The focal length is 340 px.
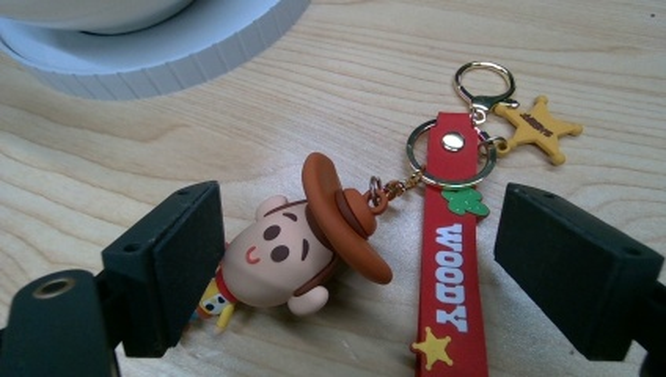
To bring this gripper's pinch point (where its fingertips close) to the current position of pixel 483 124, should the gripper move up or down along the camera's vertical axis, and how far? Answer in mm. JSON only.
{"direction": "up", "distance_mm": 30}

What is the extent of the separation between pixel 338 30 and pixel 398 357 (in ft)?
0.447

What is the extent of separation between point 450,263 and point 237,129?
0.306ft

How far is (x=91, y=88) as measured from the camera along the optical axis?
14.6cm

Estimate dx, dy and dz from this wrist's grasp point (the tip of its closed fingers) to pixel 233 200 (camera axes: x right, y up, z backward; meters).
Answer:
(-0.045, 0.002, -0.011)

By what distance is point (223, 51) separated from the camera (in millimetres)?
143

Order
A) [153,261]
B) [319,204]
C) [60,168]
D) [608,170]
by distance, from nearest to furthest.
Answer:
[153,261] < [319,204] < [608,170] < [60,168]

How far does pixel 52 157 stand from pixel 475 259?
0.542ft

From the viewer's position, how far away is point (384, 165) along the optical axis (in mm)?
124

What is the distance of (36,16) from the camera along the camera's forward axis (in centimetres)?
11.7

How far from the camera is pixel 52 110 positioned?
0.151 m

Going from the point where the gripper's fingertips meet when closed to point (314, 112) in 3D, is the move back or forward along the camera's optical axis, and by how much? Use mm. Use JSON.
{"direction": "forward", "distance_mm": 25}

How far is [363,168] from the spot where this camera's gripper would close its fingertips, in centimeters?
1.8

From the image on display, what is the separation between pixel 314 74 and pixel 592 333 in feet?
0.414

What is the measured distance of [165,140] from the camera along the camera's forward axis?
0.138m

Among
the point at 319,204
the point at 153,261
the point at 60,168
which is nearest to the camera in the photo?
the point at 153,261

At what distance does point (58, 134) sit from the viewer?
14.4cm

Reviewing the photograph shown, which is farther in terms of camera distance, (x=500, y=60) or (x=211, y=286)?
(x=500, y=60)

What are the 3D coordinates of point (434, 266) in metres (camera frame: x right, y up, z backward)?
(0.030, -0.023, -0.101)

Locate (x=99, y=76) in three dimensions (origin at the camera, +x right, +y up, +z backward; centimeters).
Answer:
(-9.5, 4.6, -13.9)

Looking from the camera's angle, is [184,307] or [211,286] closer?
[184,307]

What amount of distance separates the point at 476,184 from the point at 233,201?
0.281 ft

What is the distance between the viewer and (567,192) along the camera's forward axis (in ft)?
0.373

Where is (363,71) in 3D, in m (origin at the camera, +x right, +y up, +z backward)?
(0.013, 0.050, -0.145)

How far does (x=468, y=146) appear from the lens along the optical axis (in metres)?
0.117

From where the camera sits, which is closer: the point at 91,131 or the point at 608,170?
the point at 608,170

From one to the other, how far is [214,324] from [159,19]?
0.412 ft
